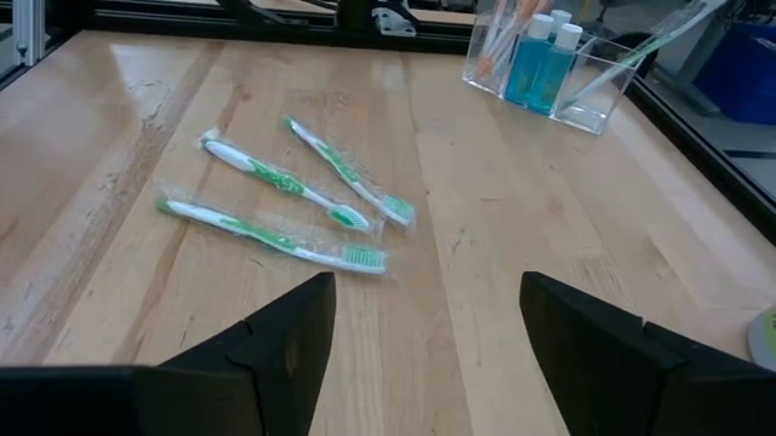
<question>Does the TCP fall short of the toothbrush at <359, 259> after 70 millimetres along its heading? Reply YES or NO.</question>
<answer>YES.</answer>
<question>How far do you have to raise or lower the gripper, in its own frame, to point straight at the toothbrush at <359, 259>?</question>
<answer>Down 68 millimetres.</answer>
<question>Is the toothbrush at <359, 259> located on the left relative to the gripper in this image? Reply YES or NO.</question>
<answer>YES.</answer>
